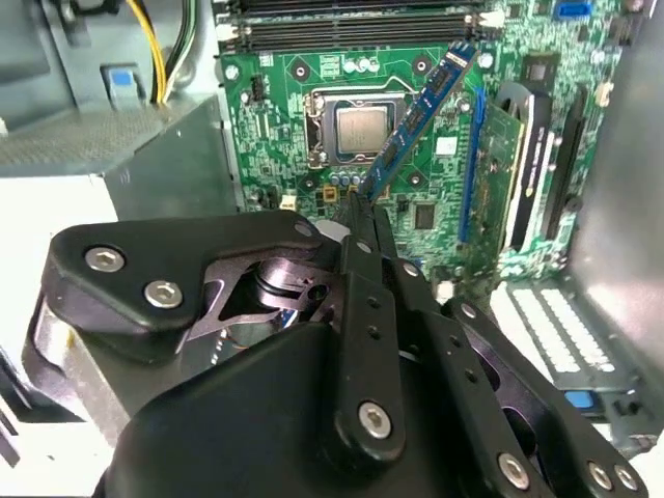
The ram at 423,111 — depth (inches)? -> 6.8
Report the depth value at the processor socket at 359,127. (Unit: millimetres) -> 267
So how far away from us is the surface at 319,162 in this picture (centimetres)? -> 28.3
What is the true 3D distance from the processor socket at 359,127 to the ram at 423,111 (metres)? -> 0.098
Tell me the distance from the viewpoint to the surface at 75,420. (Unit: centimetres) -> 20.1
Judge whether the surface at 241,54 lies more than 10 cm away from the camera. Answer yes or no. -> Yes
